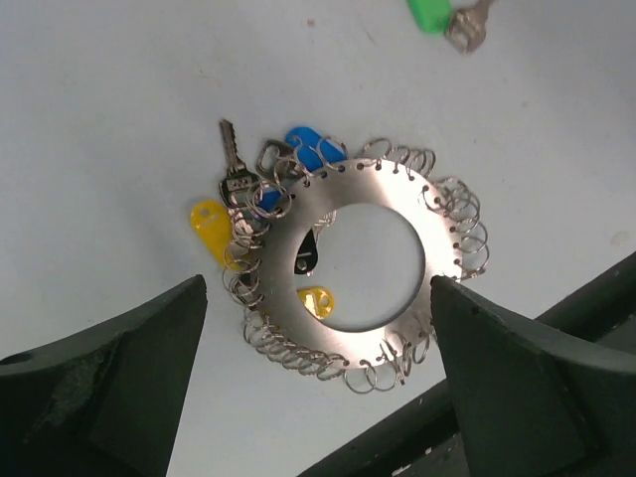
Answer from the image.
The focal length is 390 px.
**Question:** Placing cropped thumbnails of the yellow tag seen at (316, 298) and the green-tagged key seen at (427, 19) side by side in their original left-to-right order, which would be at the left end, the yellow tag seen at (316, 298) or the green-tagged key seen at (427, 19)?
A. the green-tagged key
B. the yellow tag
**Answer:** B

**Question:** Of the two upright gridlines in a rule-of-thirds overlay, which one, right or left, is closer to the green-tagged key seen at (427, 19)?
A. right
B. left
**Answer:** A

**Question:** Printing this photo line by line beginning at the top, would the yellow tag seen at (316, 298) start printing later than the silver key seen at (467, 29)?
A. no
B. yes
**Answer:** B

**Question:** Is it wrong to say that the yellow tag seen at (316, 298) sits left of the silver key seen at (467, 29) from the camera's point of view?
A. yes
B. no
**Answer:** B

